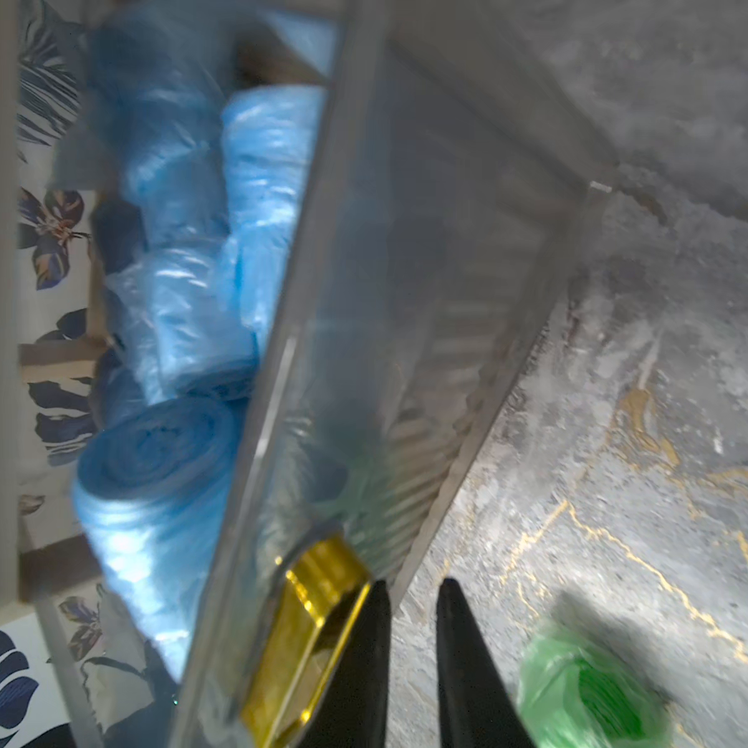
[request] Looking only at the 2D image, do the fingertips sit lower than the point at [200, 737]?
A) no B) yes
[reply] A
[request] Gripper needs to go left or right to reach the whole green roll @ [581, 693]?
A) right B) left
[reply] A
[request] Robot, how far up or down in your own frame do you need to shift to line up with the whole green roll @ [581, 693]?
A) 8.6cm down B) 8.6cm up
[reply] A
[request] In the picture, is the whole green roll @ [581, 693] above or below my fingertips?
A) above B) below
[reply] B
